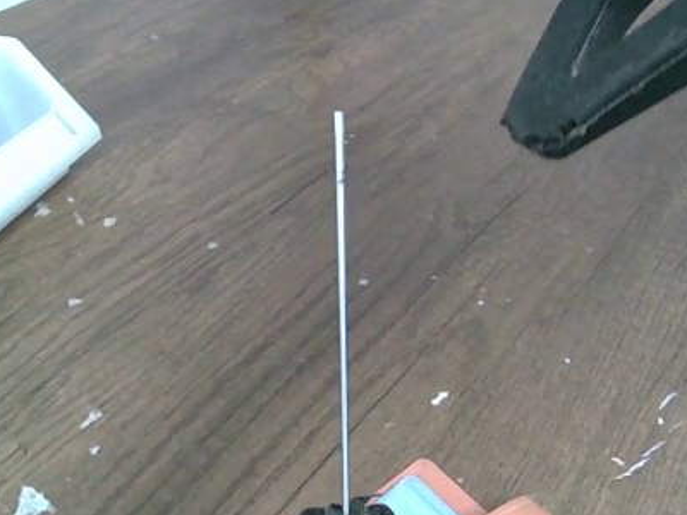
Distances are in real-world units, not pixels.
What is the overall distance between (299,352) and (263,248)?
7.7 centimetres

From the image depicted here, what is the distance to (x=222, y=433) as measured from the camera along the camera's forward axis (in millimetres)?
274

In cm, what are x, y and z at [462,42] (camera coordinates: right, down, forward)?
(9.2, -16.6, 53.2)

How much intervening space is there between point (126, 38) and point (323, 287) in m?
0.344

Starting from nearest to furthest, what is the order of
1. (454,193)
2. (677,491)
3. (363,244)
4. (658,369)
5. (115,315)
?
(677,491)
(658,369)
(115,315)
(363,244)
(454,193)

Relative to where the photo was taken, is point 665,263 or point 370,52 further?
point 370,52

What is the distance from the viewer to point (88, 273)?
0.350m

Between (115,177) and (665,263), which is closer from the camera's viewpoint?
(665,263)

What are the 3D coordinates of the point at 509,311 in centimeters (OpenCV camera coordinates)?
(7.9, 2.6, 31.8)

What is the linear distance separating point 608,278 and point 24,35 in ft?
1.672

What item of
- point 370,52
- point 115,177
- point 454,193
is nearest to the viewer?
point 454,193

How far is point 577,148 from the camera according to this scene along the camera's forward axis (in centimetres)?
11.6

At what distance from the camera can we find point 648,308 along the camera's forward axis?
31.7cm

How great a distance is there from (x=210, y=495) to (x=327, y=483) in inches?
1.78

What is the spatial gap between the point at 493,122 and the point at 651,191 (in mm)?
110

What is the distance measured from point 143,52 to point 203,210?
221 mm

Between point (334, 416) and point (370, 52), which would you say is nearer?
point (334, 416)

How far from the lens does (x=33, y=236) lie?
0.375 m

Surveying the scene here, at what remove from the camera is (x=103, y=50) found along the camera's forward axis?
0.548m

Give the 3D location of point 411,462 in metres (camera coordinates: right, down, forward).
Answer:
(0.027, 0.081, 0.260)

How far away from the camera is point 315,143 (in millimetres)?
433

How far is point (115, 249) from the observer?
36.3 cm

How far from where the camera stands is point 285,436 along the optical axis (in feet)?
0.889
